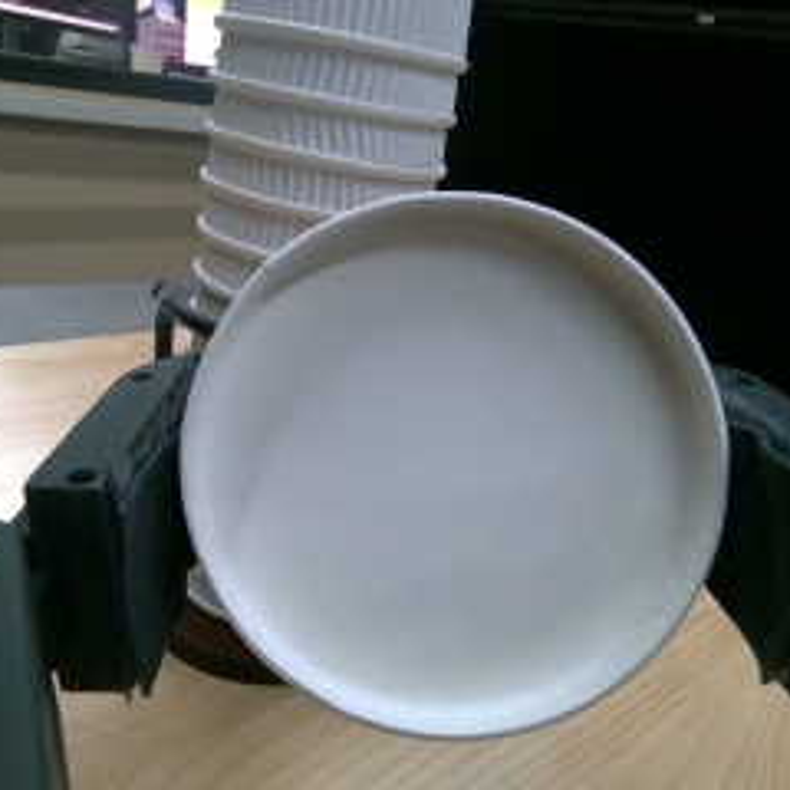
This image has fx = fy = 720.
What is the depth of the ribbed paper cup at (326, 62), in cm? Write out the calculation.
Actual span ≈ 7.0 cm
Opposite edges: (220, 41), (456, 88)
Span in the image = √((456 - 220)² + (88 - 41)²) = 241 px
Depth = focal length · actual span / span in the image = 720 · 7.0 / 241 = 20.9 cm
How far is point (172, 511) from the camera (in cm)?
9.1
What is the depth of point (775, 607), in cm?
8.2
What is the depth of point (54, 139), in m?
1.436
